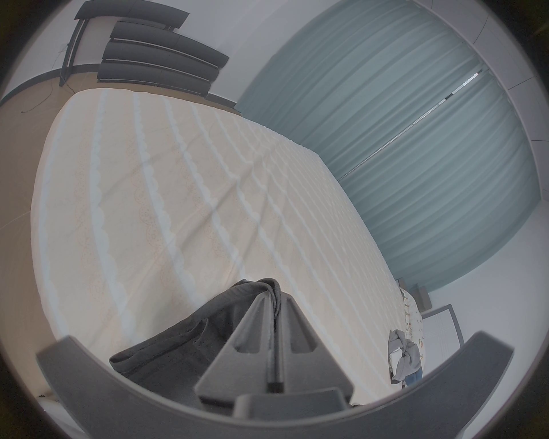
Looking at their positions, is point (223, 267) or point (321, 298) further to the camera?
point (321, 298)

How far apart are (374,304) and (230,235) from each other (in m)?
0.590

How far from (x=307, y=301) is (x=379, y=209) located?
1.409 m

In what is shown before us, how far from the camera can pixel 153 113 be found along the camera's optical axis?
21.4cm

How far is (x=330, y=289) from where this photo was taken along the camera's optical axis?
0.317 metres

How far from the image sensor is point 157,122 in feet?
0.699

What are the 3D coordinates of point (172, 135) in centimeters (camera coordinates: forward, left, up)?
(23.0, 19.8, 16.4)

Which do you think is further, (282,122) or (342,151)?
(282,122)

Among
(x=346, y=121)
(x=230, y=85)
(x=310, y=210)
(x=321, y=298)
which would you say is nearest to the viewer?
(x=321, y=298)

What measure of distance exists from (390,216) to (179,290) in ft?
5.364

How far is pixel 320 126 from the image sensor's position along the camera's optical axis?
1.368m

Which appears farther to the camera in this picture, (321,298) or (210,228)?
(321,298)

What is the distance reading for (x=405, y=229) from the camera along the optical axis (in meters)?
1.148

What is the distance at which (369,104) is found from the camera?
1.041 meters

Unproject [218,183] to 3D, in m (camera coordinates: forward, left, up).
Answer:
(0.253, 0.101, 0.065)

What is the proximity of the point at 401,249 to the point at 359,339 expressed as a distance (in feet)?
4.663

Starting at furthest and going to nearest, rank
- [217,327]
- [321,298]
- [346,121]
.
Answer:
1. [346,121]
2. [321,298]
3. [217,327]

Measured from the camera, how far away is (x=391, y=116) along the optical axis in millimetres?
971

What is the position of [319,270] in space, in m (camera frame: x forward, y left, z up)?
(0.326, -0.105, -0.119)

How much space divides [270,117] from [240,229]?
1.948 m

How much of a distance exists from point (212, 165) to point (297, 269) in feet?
0.863

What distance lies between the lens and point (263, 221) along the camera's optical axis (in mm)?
283

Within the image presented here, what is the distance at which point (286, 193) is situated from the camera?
40.2cm
